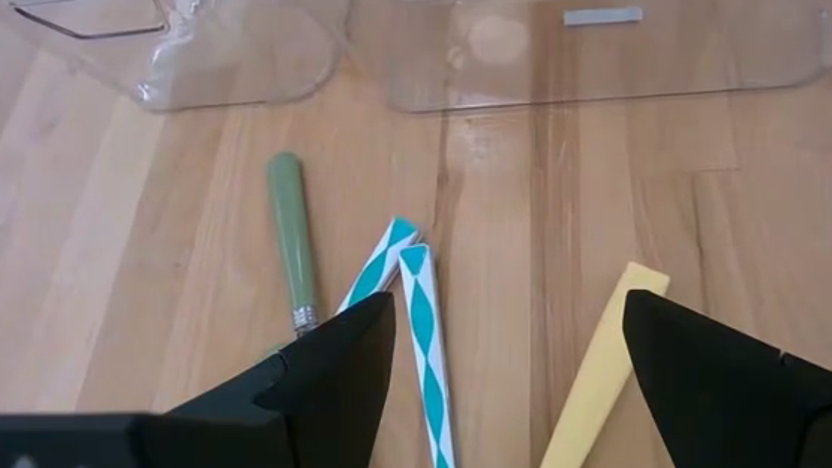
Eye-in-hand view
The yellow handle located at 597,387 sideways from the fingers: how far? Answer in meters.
0.044 right
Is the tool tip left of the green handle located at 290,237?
No
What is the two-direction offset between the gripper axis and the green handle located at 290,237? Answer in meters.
0.100 left; 0.032 down
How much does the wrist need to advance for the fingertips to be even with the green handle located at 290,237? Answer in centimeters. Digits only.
13.9
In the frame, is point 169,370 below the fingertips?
Yes
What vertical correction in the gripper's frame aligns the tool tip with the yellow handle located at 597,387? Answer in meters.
0.070 down
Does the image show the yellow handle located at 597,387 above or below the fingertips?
Below
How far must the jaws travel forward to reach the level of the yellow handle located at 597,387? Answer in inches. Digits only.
2.6
